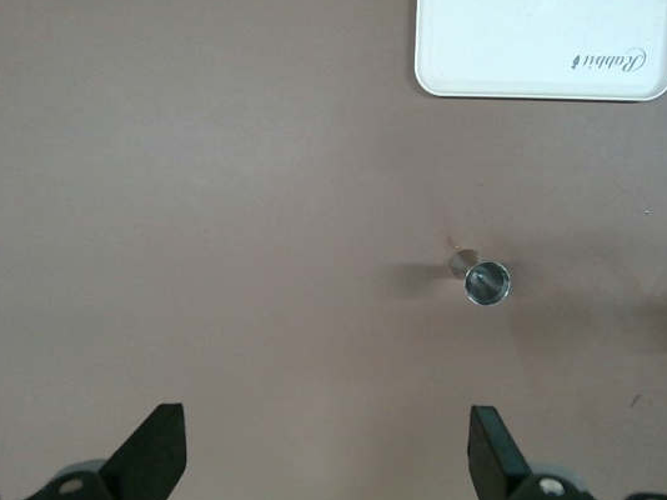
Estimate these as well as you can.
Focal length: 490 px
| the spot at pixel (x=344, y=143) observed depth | 60.3 centimetres. |
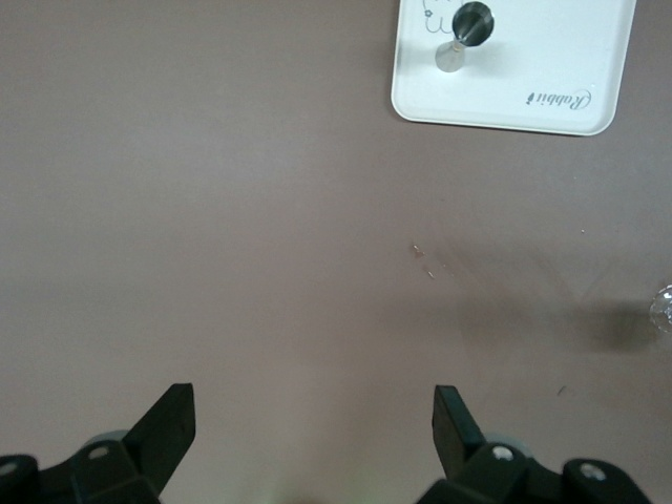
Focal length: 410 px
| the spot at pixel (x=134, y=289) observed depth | 63.0 centimetres. |
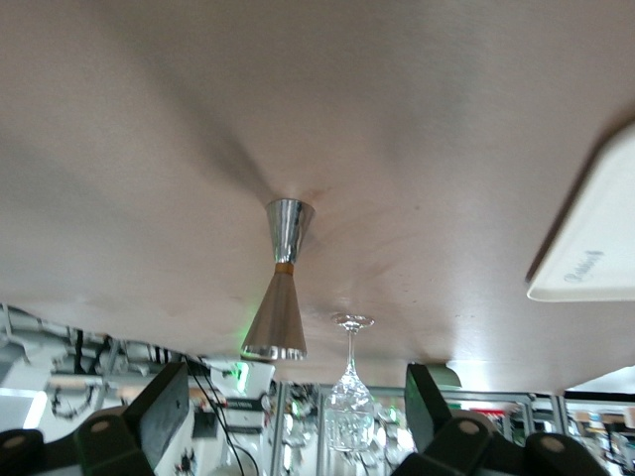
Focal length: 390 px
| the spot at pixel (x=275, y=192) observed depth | 29.5 centimetres. |
